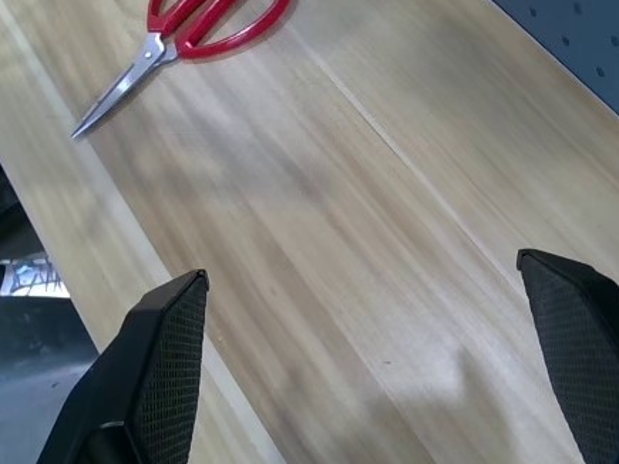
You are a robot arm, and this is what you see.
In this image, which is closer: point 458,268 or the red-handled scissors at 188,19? point 458,268
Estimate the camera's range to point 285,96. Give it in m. 0.327
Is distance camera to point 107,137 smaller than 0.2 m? No.
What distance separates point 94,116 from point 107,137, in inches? 0.6
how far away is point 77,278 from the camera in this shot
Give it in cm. 32.3
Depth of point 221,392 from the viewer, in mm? 286
